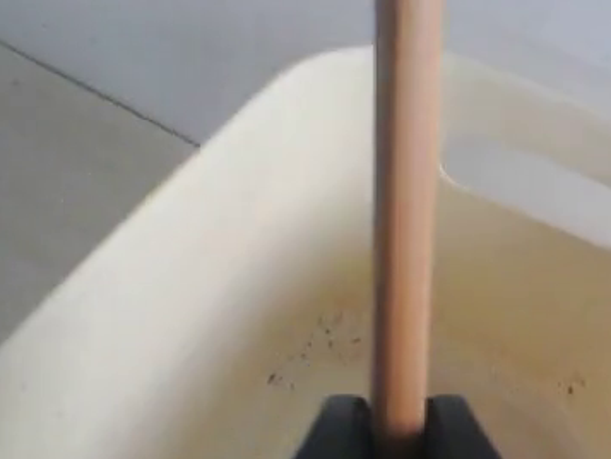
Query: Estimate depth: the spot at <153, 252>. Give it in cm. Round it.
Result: It's 24 centimetres away.
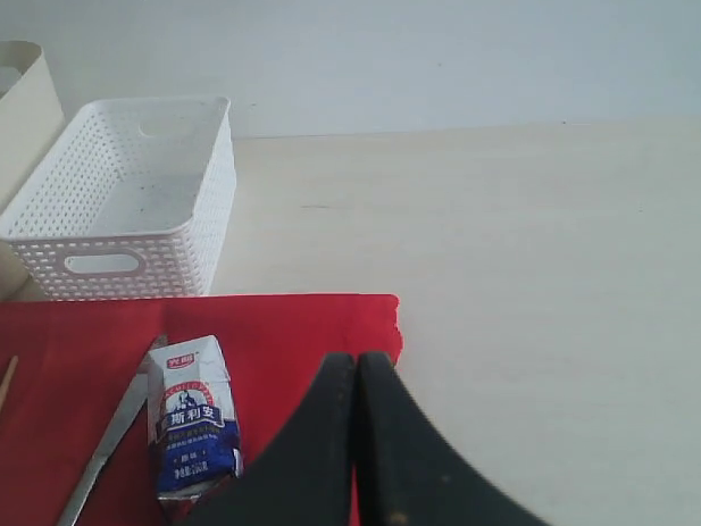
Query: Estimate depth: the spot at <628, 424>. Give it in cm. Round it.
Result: It's 37 centimetres away.
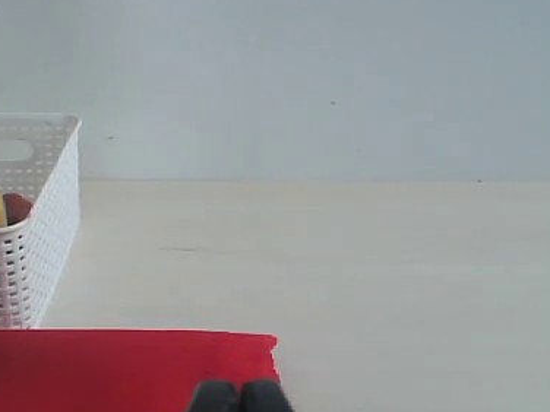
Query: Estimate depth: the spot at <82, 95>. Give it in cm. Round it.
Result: It's 66 centimetres away.
